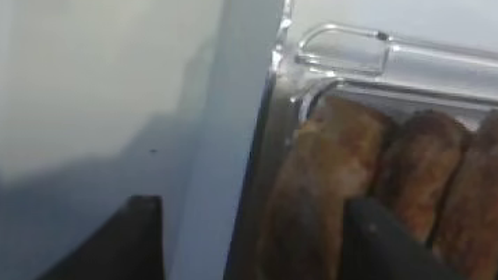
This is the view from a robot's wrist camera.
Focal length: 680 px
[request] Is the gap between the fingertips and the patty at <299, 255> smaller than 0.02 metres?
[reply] yes
